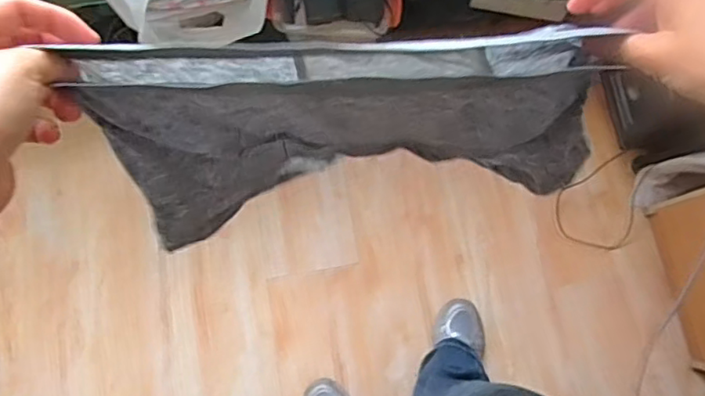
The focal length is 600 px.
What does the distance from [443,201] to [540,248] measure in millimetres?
224

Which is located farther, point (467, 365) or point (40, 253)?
point (40, 253)

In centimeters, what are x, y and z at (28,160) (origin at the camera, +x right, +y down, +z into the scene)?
(-67.4, -7.9, 125.9)

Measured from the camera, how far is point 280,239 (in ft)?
4.214

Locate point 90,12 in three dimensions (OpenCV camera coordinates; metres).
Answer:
(-0.502, -0.357, 1.137)

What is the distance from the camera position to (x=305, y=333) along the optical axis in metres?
1.258

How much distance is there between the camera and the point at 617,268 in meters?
1.294

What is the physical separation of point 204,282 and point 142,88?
96.2 centimetres

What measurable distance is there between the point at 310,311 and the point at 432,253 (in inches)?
11.00

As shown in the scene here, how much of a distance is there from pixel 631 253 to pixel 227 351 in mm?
868

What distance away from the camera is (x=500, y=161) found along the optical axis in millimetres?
552

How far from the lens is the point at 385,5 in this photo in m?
1.148

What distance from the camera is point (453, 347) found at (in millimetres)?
1176

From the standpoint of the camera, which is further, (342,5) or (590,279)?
(590,279)

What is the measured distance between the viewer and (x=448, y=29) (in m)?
1.276

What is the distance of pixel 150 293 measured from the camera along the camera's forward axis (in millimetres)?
1264

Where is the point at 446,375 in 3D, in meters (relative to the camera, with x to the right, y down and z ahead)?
(0.171, 0.322, 1.133)

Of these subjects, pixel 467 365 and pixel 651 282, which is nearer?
pixel 467 365

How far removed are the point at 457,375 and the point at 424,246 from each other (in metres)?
0.272

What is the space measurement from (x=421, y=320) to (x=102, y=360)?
64.8 cm

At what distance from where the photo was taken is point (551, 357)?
1.232 meters
